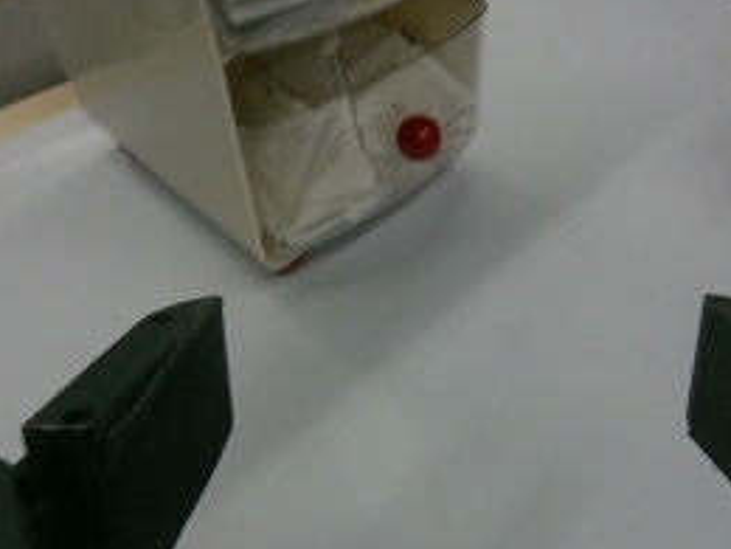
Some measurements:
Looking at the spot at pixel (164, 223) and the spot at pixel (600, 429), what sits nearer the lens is the spot at pixel (600, 429).
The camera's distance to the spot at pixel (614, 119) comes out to 33.1 cm.
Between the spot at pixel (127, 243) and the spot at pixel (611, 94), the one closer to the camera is the spot at pixel (127, 243).
